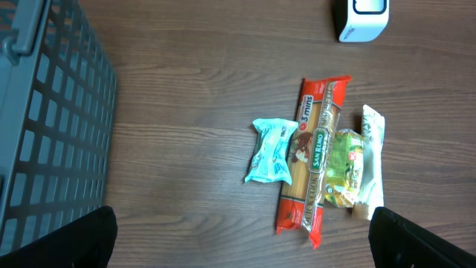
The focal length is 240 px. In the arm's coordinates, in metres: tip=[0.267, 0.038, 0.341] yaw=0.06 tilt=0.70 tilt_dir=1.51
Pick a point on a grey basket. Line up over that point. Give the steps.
Grey basket: pixel (58, 75)
Where the gripper would land: (217, 199)
Error right in the picture ≈ -0.166 m
Error up in the picture ≈ 0.121 m
Picture right, in the arm's axes = (cos(yaw), sin(yaw)) = (cos(0.06), sin(0.06)) = (0.998, 0.060)
Picture up, in the arm's axes = (-sin(yaw), cos(yaw)) = (-0.060, 0.998)
Move = error right × picture right + error up × picture up = -0.166 × (0.998, 0.060) + 0.121 × (-0.060, 0.998) = (-0.173, 0.111) m
Goal = tip + move = (0.267, 0.038) + (-0.173, 0.111) = (0.094, 0.149) m
Length of the move = √((-0.173)² + 0.111²) = 0.206 m
Lined up before moving (within 0.02 m)? 0.206 ≥ 0.02, so no
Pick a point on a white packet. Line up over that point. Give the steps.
White packet: pixel (370, 194)
Where the gripper would land: (217, 199)
Error right in the picture ≈ 0.265 m
Error up in the picture ≈ 0.011 m
Picture right, in the arm's axes = (cos(yaw), sin(yaw)) = (cos(0.06), sin(0.06)) = (0.998, 0.060)
Picture up, in the arm's axes = (-sin(yaw), cos(yaw)) = (-0.060, 0.998)
Move = error right × picture right + error up × picture up = 0.265 × (0.998, 0.060) + 0.011 × (-0.060, 0.998) = (0.264, 0.027) m
Goal = tip + move = (0.267, 0.038) + (0.264, 0.027) = (0.531, 0.065) m
Length of the move = √(0.264² + 0.027²) = 0.265 m
Lined up before moving (within 0.02 m)? 0.265 ≥ 0.02, so no
